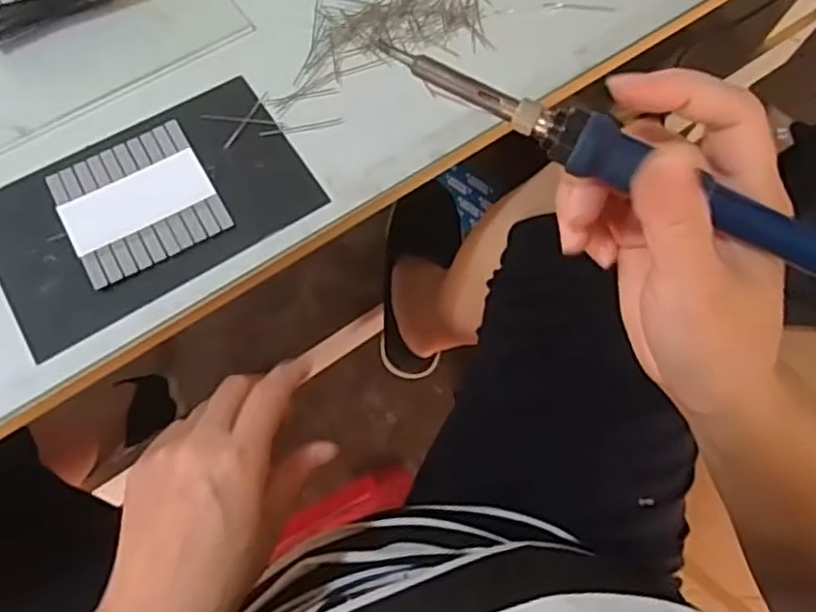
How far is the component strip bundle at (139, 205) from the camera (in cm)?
38.1
